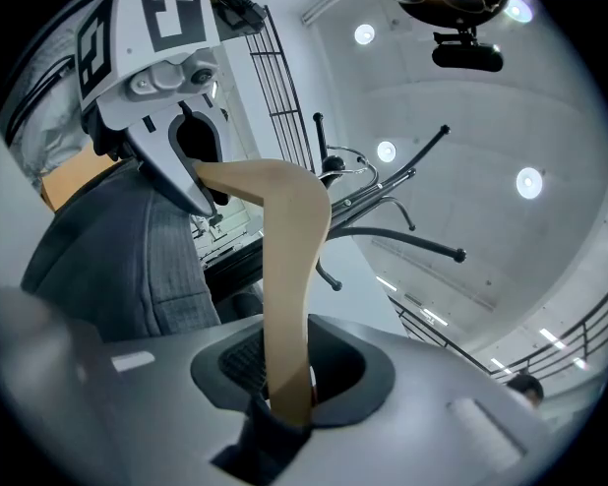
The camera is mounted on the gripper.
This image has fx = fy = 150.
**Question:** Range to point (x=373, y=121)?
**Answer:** Roughly 306.1 centimetres

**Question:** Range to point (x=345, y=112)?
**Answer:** Roughly 325.4 centimetres

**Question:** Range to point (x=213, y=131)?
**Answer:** Roughly 10.7 centimetres

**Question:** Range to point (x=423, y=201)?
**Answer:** Roughly 339.9 centimetres

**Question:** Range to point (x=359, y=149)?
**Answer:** Roughly 374.1 centimetres

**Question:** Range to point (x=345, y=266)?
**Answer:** Roughly 283.7 centimetres

